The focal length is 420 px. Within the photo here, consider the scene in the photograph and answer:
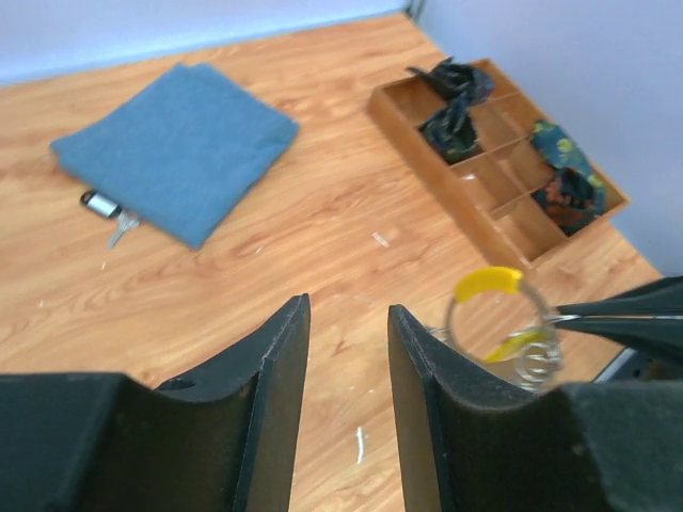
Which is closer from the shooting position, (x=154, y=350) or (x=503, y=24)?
(x=154, y=350)

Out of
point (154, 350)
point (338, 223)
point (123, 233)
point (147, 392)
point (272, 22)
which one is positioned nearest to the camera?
point (147, 392)

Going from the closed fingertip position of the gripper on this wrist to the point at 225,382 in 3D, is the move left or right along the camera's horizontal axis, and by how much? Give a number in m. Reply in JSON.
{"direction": "left", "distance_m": 0.022}

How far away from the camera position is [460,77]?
637mm

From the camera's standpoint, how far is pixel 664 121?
0.610m

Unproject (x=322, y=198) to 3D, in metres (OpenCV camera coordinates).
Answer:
(-0.034, -0.081, 0.556)

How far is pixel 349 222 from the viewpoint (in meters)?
0.548

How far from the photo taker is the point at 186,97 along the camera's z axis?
21.98 inches

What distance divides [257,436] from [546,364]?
24.2cm

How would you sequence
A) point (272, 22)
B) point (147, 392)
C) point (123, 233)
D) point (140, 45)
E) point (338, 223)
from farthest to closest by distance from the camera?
point (272, 22), point (140, 45), point (338, 223), point (123, 233), point (147, 392)

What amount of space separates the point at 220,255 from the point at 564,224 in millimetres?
454

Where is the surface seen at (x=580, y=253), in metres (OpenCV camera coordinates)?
(0.350, -0.010, 0.625)

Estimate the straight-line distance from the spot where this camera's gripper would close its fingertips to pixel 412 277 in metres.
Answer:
0.389

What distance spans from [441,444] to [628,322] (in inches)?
7.86

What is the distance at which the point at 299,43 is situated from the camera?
27.83 inches

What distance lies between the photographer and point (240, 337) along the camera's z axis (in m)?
0.440

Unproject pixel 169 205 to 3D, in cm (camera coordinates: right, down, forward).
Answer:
(-20.5, -6.2, 47.4)

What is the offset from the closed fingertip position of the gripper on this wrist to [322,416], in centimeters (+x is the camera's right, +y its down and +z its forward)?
(-2.5, 14.0, 27.2)

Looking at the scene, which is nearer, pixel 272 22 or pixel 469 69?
pixel 469 69

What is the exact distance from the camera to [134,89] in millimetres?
570

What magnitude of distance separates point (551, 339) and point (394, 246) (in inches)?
11.96

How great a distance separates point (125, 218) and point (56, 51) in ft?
0.903

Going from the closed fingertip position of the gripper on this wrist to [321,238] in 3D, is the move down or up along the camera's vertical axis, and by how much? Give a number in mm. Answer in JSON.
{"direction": "up", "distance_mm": 45}

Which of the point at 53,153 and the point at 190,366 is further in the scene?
the point at 53,153

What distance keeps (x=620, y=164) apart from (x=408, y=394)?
2.475 feet

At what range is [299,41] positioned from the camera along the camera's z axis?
0.710 metres

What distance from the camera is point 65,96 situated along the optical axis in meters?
0.535
